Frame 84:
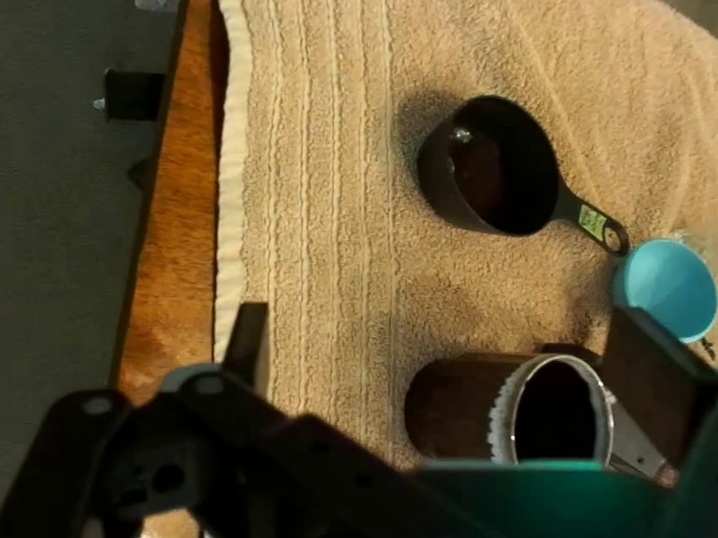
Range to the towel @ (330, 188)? The depth is 13.6 inches.
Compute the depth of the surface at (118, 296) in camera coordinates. The depth is 39.7 inches.
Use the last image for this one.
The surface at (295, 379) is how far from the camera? It's 12.8 inches away.
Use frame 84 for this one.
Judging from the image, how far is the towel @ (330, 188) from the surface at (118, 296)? Approximately 30.3 inches.
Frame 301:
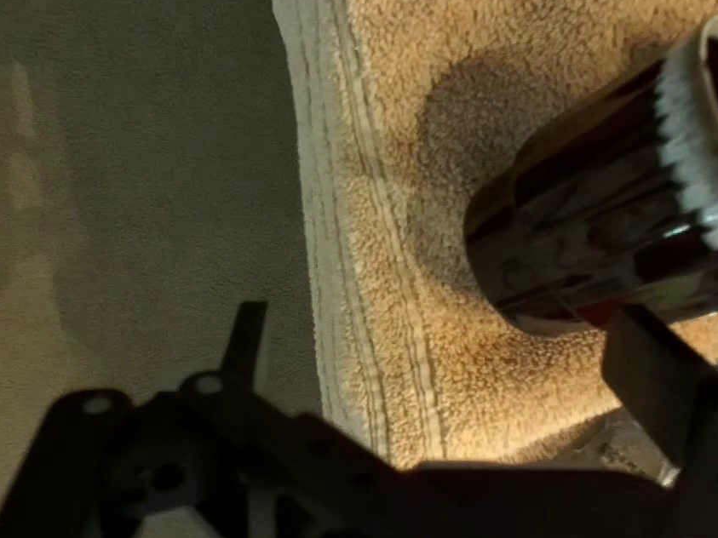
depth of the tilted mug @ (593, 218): Approximately 6.8 inches.
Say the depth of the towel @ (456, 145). It's roughly 9.1 inches from the lens.
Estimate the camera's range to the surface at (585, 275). I'd estimate 7.2 inches.
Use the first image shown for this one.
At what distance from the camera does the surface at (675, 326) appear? Estimated at 17.0 inches.
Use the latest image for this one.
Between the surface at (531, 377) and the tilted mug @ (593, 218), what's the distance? I'd say 3.3 inches.
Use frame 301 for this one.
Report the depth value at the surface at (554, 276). Looks like 7.5 inches.
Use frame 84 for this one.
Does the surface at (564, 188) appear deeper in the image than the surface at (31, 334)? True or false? False.
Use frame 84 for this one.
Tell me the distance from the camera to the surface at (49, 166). It's roughly 38.1 inches from the lens.
